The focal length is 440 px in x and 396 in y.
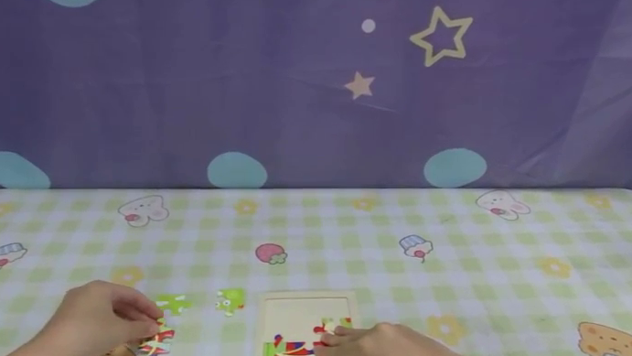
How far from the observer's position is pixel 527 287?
1.628ft

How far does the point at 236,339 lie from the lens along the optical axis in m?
0.42

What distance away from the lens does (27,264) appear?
0.50 meters

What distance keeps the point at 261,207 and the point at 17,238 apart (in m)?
0.32

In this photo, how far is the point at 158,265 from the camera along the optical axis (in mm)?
505

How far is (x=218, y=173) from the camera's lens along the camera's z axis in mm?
620

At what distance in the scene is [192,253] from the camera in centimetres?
52.5

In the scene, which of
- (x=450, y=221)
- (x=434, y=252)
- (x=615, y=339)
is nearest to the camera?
(x=615, y=339)

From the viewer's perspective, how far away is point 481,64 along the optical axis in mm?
533

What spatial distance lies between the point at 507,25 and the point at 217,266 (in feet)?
1.46

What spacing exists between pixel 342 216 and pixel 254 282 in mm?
171

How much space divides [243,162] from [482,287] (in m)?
0.35

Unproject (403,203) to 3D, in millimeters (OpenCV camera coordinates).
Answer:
(126, 42, 632)

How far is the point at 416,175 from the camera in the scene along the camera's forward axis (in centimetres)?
64.0

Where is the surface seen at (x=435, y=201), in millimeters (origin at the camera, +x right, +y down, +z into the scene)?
(173, 39, 637)

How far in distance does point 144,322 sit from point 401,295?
0.27m

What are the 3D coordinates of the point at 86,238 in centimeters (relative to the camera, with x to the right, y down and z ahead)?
(-29.2, 8.6, 53.8)

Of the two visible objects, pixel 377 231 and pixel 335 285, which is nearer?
pixel 335 285

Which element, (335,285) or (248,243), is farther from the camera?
(248,243)

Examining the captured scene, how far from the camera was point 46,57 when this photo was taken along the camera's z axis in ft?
1.65

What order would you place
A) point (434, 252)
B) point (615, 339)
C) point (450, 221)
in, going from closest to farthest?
point (615, 339), point (434, 252), point (450, 221)

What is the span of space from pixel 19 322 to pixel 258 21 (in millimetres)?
436
